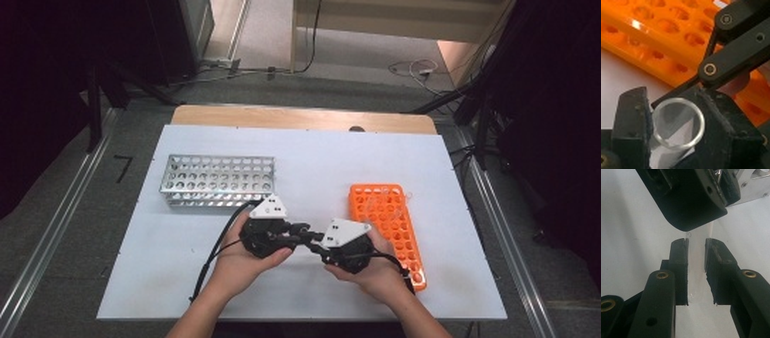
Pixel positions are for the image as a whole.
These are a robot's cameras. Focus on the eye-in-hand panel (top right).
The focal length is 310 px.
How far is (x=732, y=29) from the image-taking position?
0.133m

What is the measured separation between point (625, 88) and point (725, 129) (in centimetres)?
17.3

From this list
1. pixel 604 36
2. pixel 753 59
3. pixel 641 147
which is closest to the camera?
pixel 641 147

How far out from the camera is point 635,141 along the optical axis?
7.7 centimetres

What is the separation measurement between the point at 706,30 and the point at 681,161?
0.169m

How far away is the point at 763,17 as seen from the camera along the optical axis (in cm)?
13.7

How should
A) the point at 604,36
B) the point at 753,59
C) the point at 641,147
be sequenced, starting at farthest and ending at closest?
the point at 604,36, the point at 753,59, the point at 641,147

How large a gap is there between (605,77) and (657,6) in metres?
0.072

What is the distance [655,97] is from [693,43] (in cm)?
5.2

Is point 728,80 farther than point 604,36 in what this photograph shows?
No

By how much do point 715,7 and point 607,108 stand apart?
127mm

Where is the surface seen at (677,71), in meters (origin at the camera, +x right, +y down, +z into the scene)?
(-0.008, -0.010, 0.247)

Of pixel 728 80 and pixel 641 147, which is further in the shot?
pixel 728 80

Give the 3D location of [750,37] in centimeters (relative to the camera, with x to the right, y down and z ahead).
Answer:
(2.5, -1.8, 13.0)

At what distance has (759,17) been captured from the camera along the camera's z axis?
13.6cm

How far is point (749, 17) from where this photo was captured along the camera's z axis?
133mm

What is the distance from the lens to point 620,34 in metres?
0.252

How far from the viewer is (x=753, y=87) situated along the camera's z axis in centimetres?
22.8

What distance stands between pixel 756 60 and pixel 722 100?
0.040 metres

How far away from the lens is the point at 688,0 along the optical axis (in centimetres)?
27.4

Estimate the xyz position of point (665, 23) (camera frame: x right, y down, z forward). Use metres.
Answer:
(-0.016, -0.046, 0.241)

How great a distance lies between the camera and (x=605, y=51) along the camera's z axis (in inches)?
10.39
